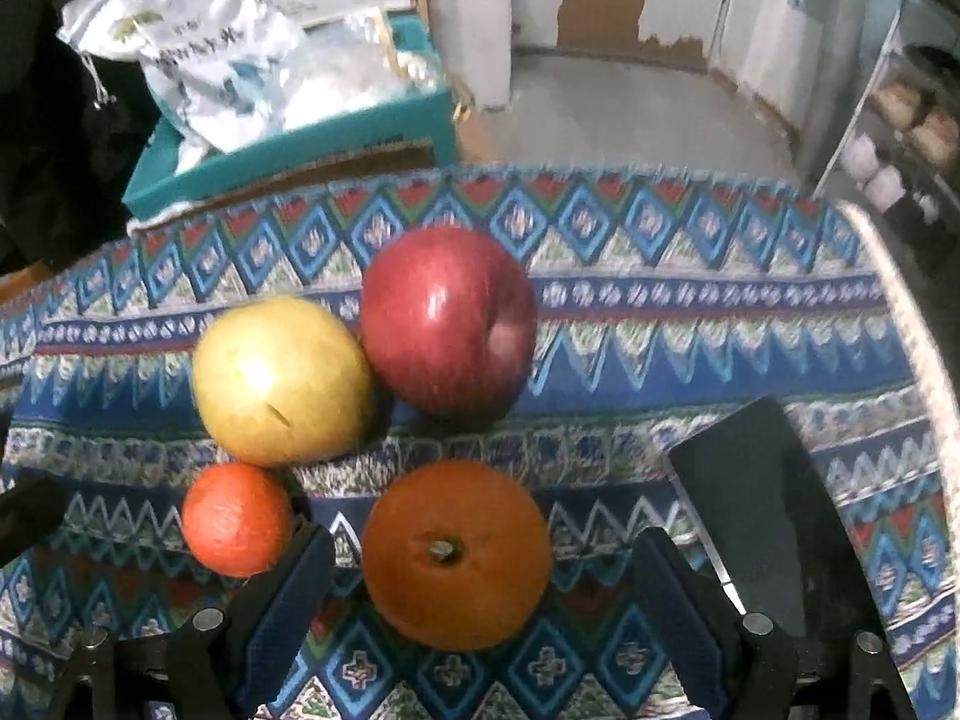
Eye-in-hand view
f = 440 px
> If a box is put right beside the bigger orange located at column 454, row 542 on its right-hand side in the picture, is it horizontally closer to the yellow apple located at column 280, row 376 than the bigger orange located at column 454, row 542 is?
no
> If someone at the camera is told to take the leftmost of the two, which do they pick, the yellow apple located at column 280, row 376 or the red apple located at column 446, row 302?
the yellow apple
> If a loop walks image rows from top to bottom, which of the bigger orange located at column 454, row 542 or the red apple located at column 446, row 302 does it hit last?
the bigger orange
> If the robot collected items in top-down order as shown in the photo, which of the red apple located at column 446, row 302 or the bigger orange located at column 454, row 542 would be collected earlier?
the red apple
